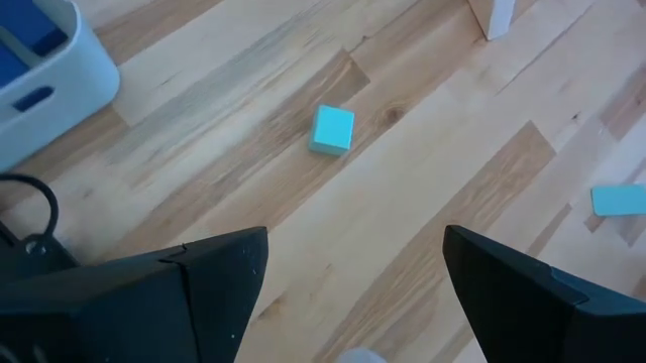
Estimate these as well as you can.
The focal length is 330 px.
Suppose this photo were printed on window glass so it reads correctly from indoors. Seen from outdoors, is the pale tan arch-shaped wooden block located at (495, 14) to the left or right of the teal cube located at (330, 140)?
left
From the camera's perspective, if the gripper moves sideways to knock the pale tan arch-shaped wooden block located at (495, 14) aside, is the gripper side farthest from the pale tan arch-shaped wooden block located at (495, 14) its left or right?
left
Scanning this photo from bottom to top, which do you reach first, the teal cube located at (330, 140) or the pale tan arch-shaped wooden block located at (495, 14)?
the teal cube
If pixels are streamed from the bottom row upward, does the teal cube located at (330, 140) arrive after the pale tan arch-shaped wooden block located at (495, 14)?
no
